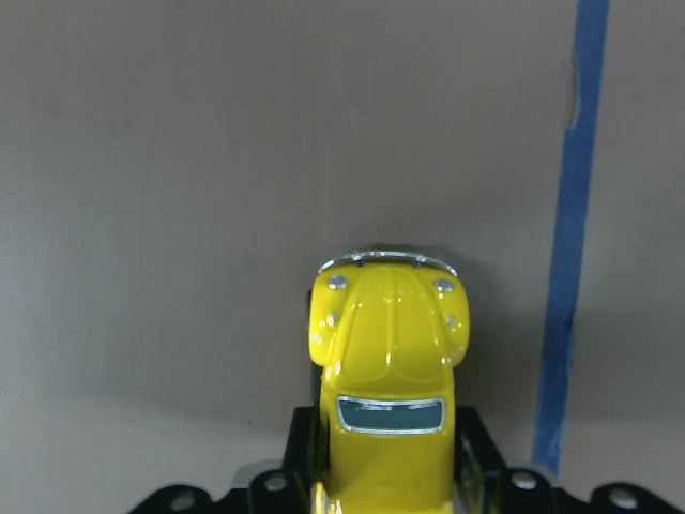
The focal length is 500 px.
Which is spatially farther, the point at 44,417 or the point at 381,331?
the point at 44,417

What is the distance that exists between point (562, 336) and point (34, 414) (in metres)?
0.18

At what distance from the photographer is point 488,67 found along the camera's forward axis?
156mm

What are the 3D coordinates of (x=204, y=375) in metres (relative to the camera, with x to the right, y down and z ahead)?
(-0.047, 0.039, 0.166)

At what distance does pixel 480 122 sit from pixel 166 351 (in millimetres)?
126

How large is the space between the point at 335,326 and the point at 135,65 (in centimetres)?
10.1

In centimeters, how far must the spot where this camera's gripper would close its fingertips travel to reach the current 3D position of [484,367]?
4.1

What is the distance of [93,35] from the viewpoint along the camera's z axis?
151mm

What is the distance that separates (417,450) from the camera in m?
0.13

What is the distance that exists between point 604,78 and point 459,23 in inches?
1.96

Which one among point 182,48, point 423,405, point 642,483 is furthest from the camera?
point 642,483

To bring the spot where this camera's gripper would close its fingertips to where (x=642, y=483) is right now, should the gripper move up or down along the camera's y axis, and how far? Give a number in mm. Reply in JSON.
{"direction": "down", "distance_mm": 22}

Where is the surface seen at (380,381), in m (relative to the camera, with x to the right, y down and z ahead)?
(0.009, 0.032, 0.131)

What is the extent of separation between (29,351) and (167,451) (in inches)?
2.20

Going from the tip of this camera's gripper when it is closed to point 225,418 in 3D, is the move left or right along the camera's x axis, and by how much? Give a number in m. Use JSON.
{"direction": "left", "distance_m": 0.053}

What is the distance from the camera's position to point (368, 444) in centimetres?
12.7

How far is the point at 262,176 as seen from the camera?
158 millimetres

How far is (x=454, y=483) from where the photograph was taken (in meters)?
0.13

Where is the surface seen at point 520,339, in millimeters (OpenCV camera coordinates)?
(59, 27, 168)

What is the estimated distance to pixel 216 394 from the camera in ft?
0.55

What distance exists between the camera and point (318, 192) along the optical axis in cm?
15.9

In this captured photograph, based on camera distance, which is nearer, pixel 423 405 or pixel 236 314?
pixel 423 405

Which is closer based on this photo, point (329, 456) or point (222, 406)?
point (329, 456)

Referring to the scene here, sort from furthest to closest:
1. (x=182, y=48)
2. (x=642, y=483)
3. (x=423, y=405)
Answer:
1. (x=642, y=483)
2. (x=182, y=48)
3. (x=423, y=405)

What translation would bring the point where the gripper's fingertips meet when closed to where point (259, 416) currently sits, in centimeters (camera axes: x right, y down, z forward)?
(-4.1, -0.4, 0.8)

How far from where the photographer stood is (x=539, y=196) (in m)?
0.16

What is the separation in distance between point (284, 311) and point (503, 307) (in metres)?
0.07
